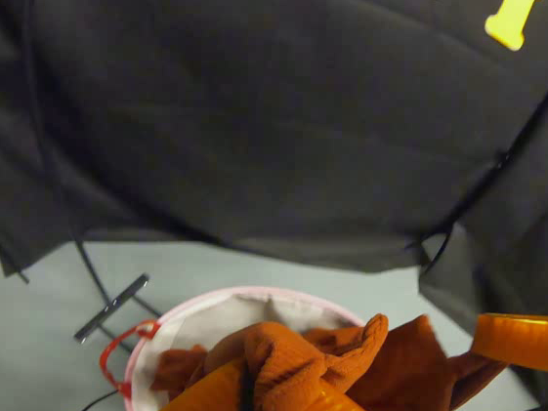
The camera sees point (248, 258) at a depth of 1.076 meters.
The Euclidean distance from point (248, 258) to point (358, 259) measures 0.423 meters.
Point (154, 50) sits 0.513 meters from the camera.
